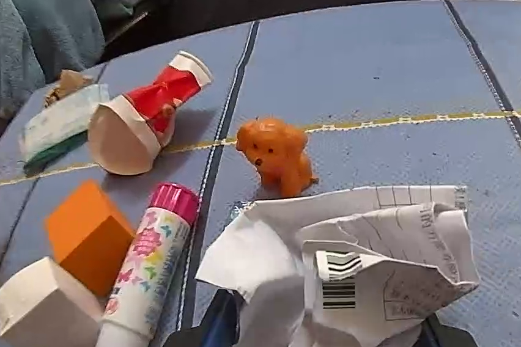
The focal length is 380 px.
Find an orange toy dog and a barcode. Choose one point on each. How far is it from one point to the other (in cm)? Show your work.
Orange toy dog: at (277, 154), depth ≈ 15.6 cm
Barcode: at (342, 270), depth ≈ 9.2 cm
Offset in the image plane ≈ 4.3 cm
Depth offset = 15.6 - 9.2 = 6.4 cm
Straight-line distance = √(offset in the image plane² + depth offset²) = √(4.3² + 6.4²) = 7.7 cm
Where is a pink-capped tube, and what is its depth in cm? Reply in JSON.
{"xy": [152, 270], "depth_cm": 14.3}
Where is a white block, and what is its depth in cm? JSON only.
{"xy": [42, 313], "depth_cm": 10.8}
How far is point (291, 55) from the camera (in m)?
0.255
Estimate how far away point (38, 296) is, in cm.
10.7
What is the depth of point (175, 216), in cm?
15.9
